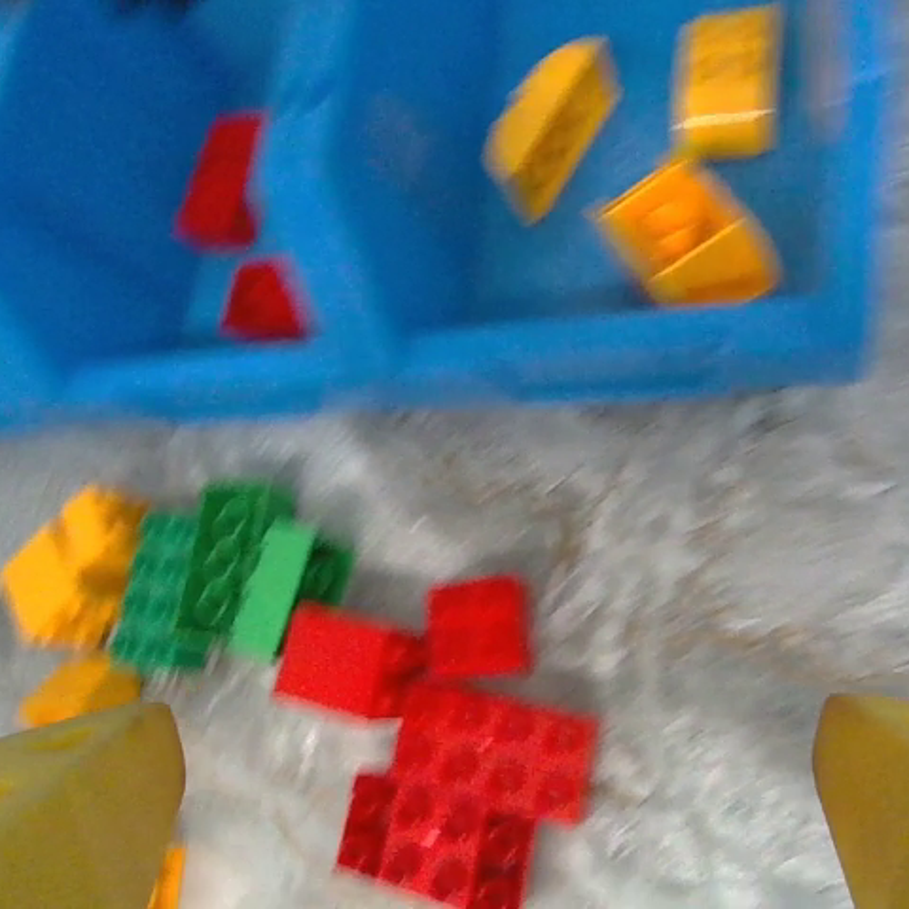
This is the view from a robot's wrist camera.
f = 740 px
Direction check: does moving the yellow brick at (726, 65) to the green lego at (271, 588) mean going left or right in the image?

left

In this photo, is the blue bin at (444, 302) on the right or the left side of the gripper?

left

which way does the green lego at (271, 588) need to move to get to the red lego at (478, 633)? left or right?

right

In the photo, compared with the yellow brick at (726, 65), is the red lego at (478, 633) down or up?

down

